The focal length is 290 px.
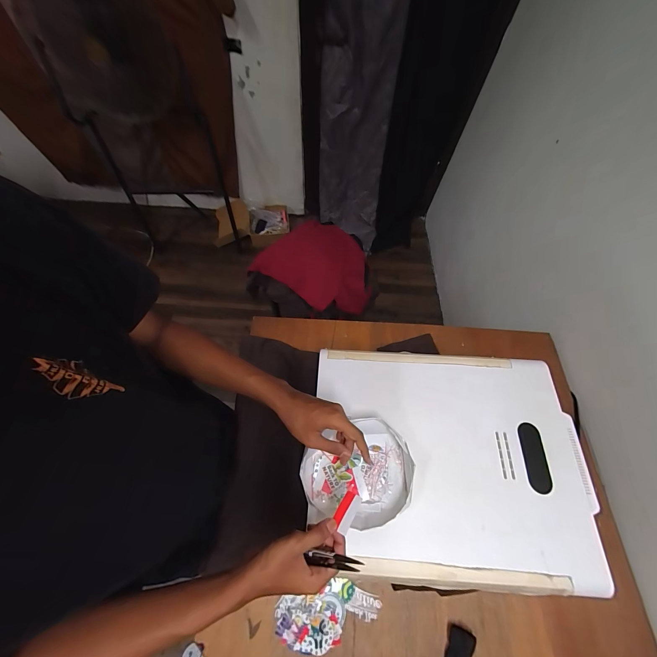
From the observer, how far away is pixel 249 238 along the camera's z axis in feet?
6.480

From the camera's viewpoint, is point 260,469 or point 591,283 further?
point 591,283

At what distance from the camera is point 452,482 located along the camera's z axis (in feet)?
1.757

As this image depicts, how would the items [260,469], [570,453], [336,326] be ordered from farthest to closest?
[336,326]
[260,469]
[570,453]

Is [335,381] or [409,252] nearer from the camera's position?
[335,381]

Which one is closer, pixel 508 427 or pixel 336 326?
pixel 508 427

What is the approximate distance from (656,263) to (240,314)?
2070mm

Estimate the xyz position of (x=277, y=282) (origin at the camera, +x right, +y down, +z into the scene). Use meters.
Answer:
(-0.195, -0.174, 1.084)

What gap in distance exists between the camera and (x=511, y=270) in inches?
64.88

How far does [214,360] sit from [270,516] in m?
0.422

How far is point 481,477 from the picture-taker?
0.537 m

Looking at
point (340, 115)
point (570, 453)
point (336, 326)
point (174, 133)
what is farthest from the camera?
point (340, 115)

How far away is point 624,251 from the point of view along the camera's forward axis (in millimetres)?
1318

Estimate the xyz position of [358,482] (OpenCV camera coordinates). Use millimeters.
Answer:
(54, 275, 512)

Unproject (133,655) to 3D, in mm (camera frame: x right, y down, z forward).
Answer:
(-209, 349, 306)

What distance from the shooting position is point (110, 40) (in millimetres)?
1059

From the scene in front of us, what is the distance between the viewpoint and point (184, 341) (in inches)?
16.99

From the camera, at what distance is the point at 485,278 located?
1.766 m

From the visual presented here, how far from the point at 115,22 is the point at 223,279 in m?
1.153

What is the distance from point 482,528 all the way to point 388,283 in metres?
1.641

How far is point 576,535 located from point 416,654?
0.378 m

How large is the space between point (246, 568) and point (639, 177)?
1792 mm

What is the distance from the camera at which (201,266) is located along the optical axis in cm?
195.0
